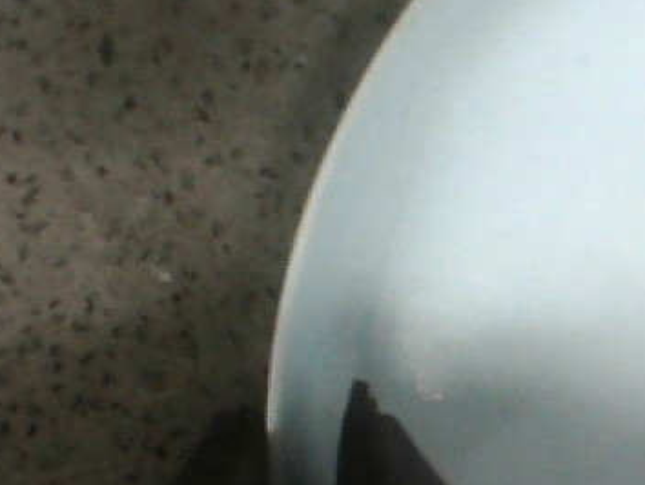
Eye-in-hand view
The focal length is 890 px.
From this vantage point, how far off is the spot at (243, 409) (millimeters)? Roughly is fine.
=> 126
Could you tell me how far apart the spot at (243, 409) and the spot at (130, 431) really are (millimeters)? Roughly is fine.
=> 16
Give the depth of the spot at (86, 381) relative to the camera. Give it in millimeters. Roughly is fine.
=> 123
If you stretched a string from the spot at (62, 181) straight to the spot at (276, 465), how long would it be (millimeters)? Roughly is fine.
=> 49
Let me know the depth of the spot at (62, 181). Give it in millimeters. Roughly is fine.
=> 123
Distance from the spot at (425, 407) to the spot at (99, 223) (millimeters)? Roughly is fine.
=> 54
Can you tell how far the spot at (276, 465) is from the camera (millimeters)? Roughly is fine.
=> 124
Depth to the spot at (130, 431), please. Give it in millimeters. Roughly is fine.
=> 124
